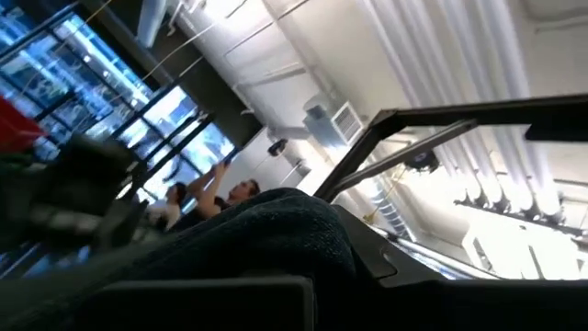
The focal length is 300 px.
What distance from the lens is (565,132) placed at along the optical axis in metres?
0.394

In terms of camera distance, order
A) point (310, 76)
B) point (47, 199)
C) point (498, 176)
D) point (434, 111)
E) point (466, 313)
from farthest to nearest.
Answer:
1. point (310, 76)
2. point (498, 176)
3. point (434, 111)
4. point (47, 199)
5. point (466, 313)

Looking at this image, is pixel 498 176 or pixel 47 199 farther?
pixel 498 176

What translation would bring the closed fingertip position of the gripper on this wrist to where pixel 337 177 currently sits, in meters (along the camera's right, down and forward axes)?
(0.077, 0.002, 0.532)

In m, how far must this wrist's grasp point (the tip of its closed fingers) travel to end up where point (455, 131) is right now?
0.512

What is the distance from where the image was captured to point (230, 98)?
4330mm

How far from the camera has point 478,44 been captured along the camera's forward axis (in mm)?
1193

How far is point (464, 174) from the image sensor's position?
2.039m

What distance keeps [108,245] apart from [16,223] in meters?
0.071

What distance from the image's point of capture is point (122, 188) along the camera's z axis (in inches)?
13.06

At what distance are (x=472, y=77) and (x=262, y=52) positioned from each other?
2.345m

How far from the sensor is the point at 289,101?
139.51 inches

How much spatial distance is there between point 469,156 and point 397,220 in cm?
143.9

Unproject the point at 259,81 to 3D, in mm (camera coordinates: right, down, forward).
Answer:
(-467, -1085, 3713)

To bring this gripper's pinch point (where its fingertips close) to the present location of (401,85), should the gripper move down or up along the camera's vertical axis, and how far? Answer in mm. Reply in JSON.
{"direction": "up", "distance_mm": 467}

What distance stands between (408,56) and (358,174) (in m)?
1.087

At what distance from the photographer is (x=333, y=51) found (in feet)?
7.966

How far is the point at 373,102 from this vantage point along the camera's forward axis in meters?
2.547

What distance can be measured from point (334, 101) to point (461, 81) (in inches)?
55.12

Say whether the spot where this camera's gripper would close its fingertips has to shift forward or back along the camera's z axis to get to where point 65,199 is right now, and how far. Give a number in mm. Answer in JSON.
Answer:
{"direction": "forward", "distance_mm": 173}

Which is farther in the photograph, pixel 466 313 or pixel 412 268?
pixel 412 268

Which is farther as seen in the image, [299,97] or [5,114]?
[299,97]

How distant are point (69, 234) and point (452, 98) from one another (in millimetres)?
1584

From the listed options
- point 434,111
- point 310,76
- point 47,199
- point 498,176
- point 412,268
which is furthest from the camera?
point 310,76

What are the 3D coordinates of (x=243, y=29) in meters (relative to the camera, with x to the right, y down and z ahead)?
(-0.559, -1.434, 3.071)

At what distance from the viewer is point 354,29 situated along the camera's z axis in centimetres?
210.7

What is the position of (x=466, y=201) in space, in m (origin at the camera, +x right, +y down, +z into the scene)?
(1.246, 0.246, 2.175)
